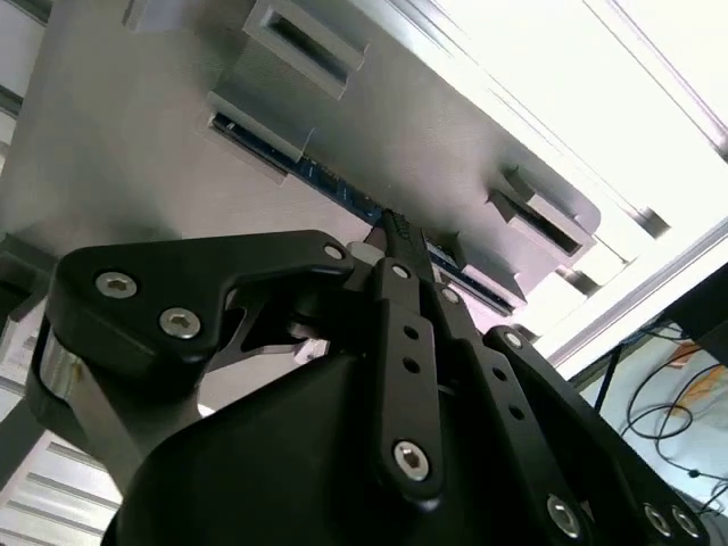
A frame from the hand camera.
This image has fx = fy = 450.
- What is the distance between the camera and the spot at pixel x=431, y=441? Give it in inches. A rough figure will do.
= 3
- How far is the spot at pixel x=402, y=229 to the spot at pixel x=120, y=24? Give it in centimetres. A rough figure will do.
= 12
